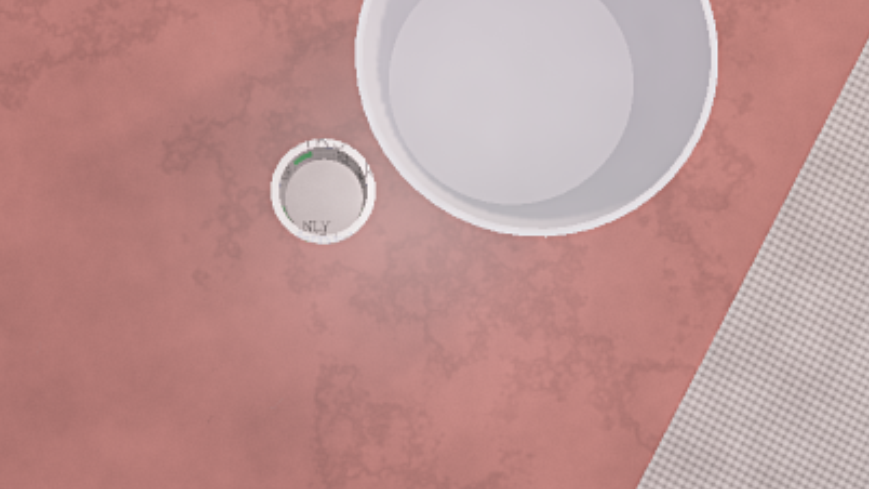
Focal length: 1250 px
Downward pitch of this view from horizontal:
85 deg
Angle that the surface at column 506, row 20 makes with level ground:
0 deg
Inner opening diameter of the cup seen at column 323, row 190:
4.3 centimetres
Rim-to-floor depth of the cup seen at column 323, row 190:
6.0 centimetres
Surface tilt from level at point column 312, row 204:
0 deg
